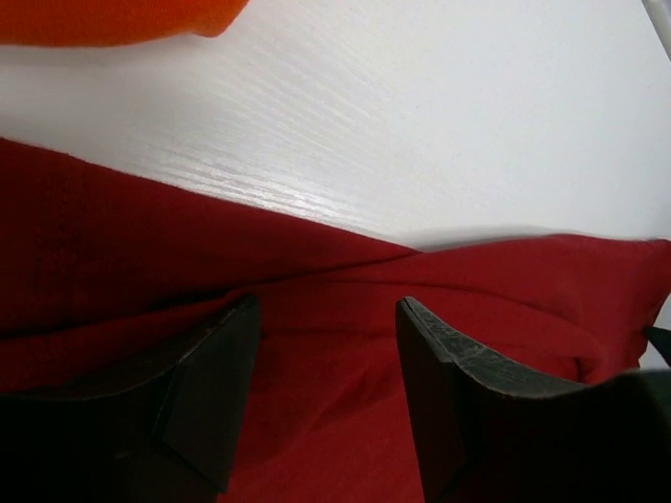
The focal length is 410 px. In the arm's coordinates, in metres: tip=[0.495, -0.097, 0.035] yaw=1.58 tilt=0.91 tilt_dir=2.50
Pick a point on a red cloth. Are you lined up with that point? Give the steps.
Red cloth: pixel (115, 259)
Spot straight below the gripper: (303, 294)
Gap right in the picture ~ -0.064 m
Gap up in the picture ~ 0.023 m
Picture right, in the arm's axes = (cos(yaw), sin(yaw)) = (cos(1.58), sin(1.58)) = (-0.009, 1.000)
Picture up, in the arm's axes = (-sin(yaw), cos(yaw)) = (-1.000, -0.009)
Move = gap right * picture right + gap up * picture up = -0.064 * (-0.009, 1.000) + 0.023 * (-1.000, -0.009) = (-0.022, -0.064) m
Goal = tip + move = (0.495, -0.097) + (-0.022, -0.064) = (0.473, -0.161) m
Length of the move = sqrt((-0.022)**2 + (-0.064)**2) = 0.068 m
Lined up (within 0.02 m)? 0.068 >= 0.02, so no
